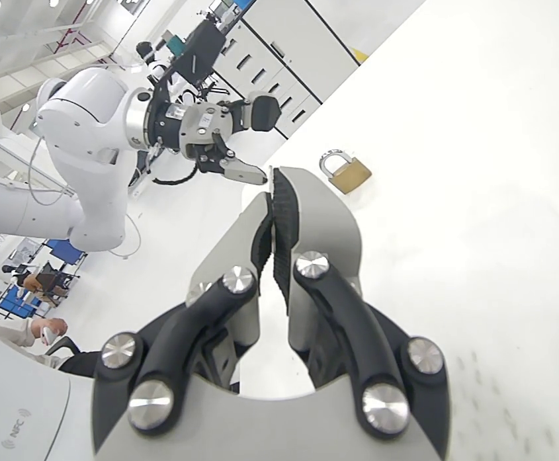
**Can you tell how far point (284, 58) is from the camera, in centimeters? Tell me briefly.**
Along the camera's viewing axis, point (284, 58) is 205.4 centimeters out.

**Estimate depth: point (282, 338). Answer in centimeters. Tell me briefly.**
Along the camera's viewing axis, point (282, 338) is 37.0 centimeters out.

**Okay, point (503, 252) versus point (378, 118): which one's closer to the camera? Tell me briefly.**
Between point (378, 118) and point (503, 252), the nearer to the camera turns out to be point (503, 252).

